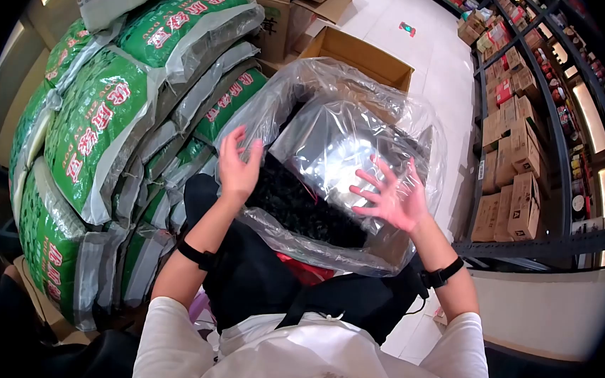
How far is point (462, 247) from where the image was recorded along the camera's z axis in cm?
101.1

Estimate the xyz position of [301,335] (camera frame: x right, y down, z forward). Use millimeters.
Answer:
(-3, 246, 306)

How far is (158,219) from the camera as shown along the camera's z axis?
0.656 m

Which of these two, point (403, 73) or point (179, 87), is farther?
point (403, 73)

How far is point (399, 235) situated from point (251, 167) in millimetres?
415

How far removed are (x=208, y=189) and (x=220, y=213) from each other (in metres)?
0.197

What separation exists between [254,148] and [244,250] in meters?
0.233

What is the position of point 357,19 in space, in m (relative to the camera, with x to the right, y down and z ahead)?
(0.447, -1.396, 1.352)

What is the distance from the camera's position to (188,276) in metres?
0.302

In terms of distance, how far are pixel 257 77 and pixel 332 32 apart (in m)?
0.365

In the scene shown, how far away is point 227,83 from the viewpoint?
2.204ft

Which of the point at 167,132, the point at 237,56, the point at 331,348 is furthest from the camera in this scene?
the point at 237,56

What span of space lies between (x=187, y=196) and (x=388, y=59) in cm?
87.7

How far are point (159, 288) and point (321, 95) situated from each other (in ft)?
1.895

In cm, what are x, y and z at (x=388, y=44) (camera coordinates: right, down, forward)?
(68.2, -114.3, 135.0)

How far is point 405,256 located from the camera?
18.80 inches

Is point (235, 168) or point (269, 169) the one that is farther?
point (269, 169)

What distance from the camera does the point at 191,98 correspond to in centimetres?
54.7

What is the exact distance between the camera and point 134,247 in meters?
0.589

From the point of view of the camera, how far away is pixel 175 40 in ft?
1.229

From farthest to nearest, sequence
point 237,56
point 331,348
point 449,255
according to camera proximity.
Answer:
1. point 237,56
2. point 449,255
3. point 331,348

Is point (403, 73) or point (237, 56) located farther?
point (403, 73)

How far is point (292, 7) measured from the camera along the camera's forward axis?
1.771ft
